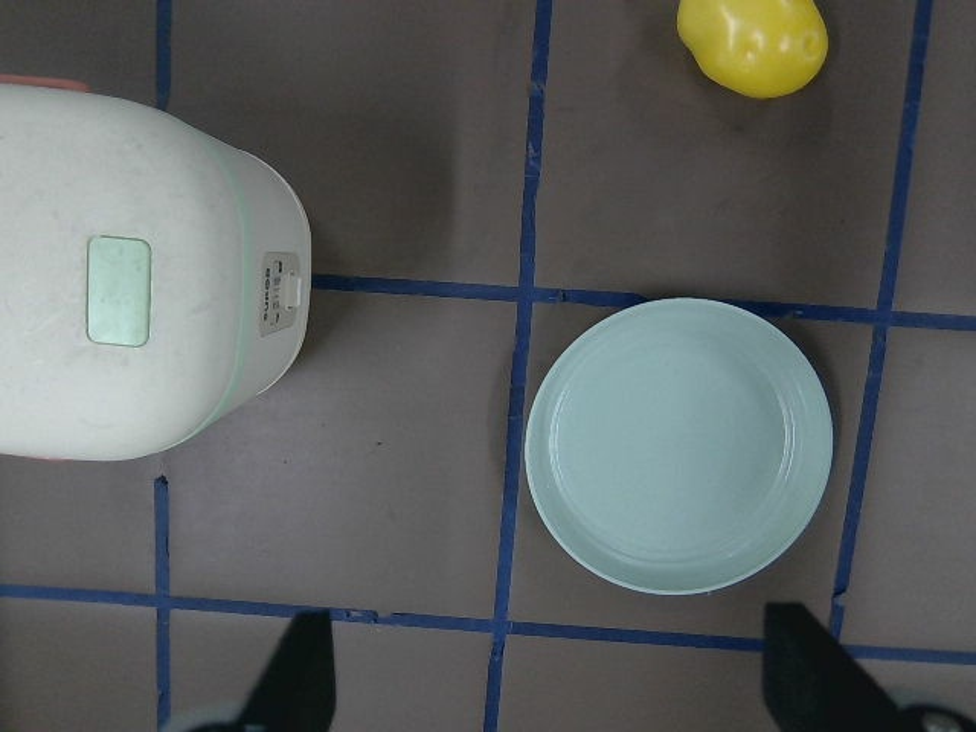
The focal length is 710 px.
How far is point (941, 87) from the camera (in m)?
0.451
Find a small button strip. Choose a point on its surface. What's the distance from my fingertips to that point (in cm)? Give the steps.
Where the fingertips would meet: at (544, 626), depth ≈ 16.0 cm
Small button strip: at (279, 290), depth ≈ 38.3 cm
Ahead = object depth - fingertip depth = 38.3 - 16.0 = 22.3 cm
Right of the fingertips ≈ -12.9 cm
Down from the fingertips ≈ -9.9 cm
Straight-line distance = sqrt(ahead^2 + right^2 + down^2) = sqrt(22.3^2 + (-12.9)^2 + (-9.9)^2) = 27.6 cm
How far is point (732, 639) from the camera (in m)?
0.512
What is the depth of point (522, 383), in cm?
48.8
